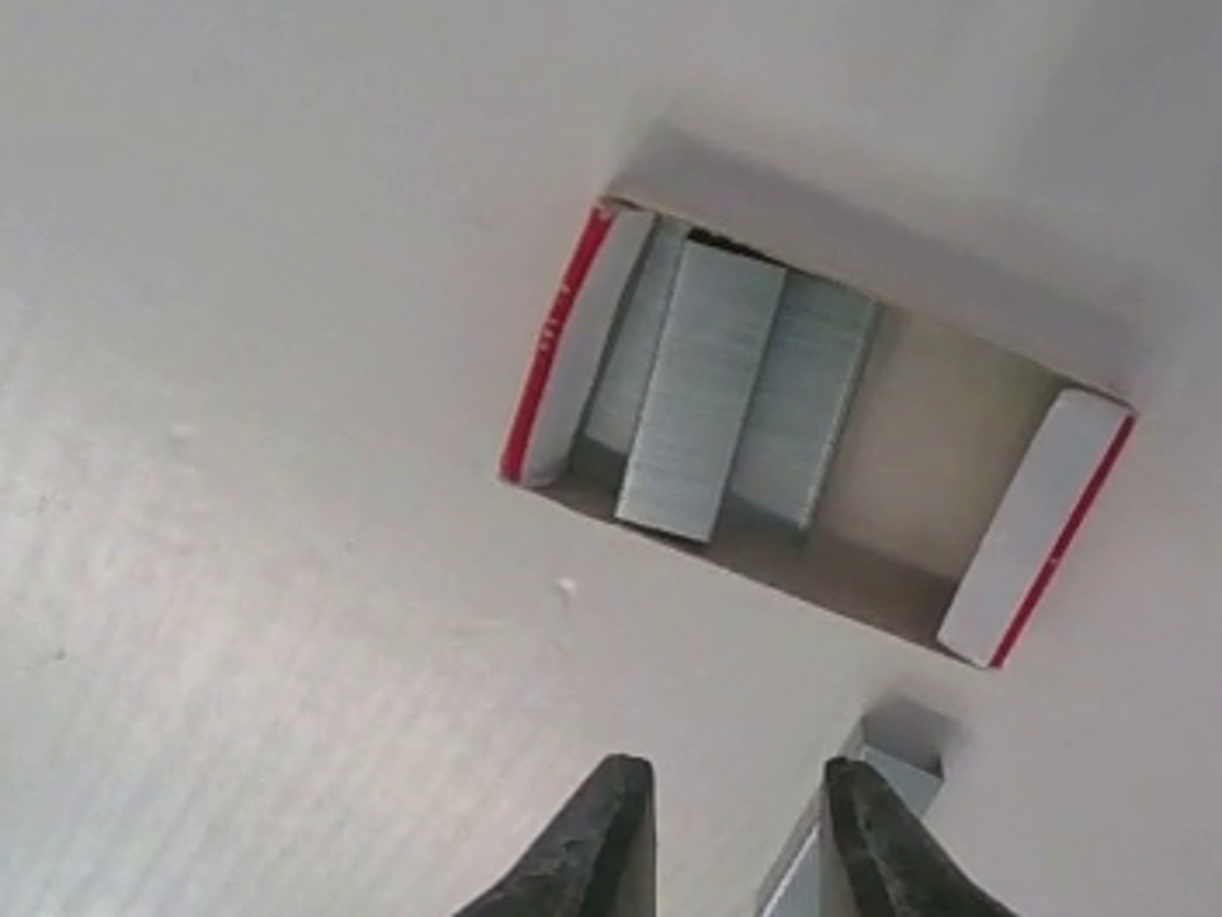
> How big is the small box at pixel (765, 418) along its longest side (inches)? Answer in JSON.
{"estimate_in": 3}
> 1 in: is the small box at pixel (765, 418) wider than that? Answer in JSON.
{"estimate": true}
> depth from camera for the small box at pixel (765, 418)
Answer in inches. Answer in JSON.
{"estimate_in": 7}
